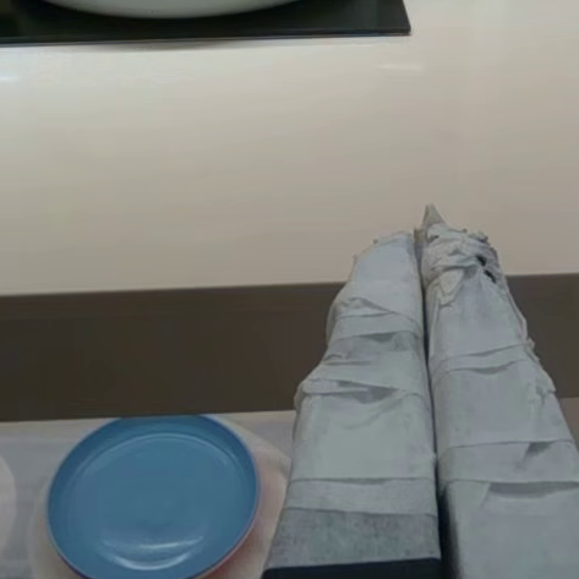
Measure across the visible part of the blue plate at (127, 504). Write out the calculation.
Real size ≈ 19.1 cm
Opposite edges: (46, 508), (257, 499)
Size in pixels = √((257 - 46)² + (508 - 499)²) = 211 px
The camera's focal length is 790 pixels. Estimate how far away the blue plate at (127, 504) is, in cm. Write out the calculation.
Depth = focal length × real size / size in pixels = 790 × 19.1 / 211 = 71.5 cm
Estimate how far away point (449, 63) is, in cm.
52.5
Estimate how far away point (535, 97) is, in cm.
48.9
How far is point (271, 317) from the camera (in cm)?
36.5
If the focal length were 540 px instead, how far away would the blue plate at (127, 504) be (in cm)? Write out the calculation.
Depth = focal length × real size / size in pixels = 540 × 19.1 / 211 = 48.9 cm
